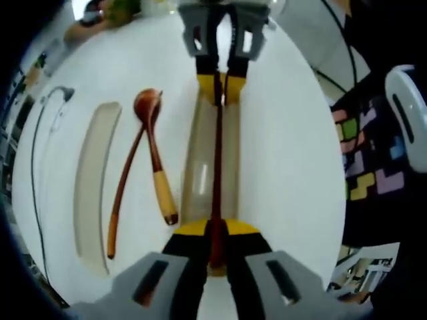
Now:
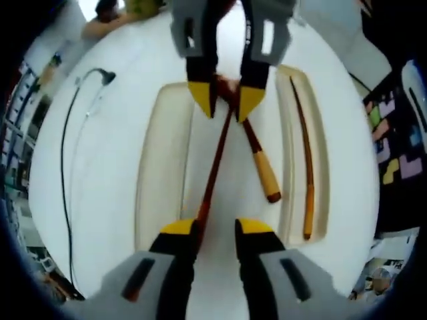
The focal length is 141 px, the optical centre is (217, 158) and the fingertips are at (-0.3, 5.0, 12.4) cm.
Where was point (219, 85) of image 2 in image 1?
[139, 103]
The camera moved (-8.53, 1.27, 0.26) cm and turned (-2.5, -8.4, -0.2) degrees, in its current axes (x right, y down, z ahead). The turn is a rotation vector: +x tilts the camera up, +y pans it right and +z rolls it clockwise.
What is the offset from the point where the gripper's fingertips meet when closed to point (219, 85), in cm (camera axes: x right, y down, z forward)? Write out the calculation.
Same point in image 1: (139, 103)
Lens distortion: too large to triangulate
Estimated depth ≈ 16.8 cm
Right of the camera ≈ 0.2 cm
Down from the camera ≈ -9.7 cm
From the fingertips = (right, down, depth) − fingertips = (0.2, -9.7, 16.8) − (-0.3, 5.0, 12.4) = (0.5, -14.7, 4.4) cm
Between the fingers? no
